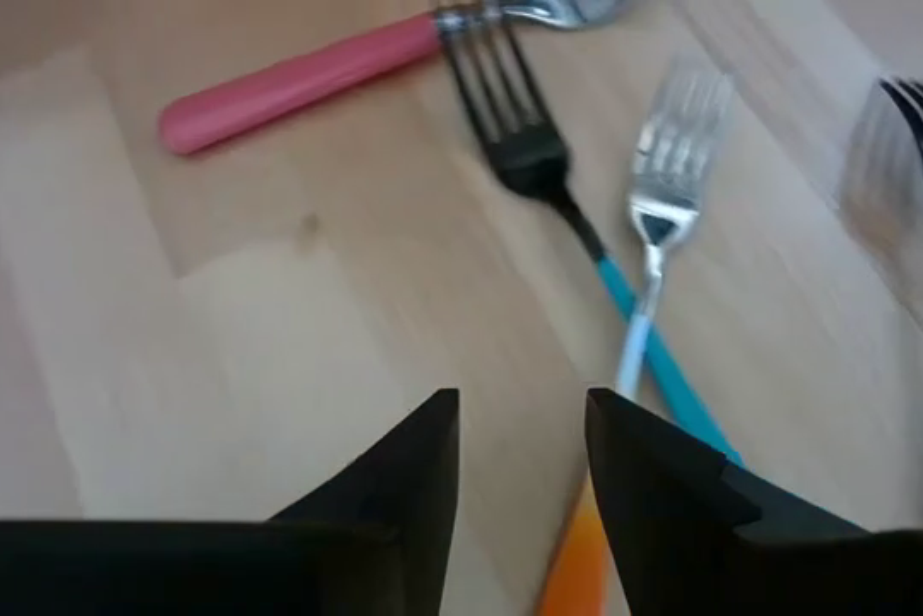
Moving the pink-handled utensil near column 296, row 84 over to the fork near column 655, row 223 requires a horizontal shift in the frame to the right.
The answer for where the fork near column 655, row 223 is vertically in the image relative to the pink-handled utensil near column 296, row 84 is down.
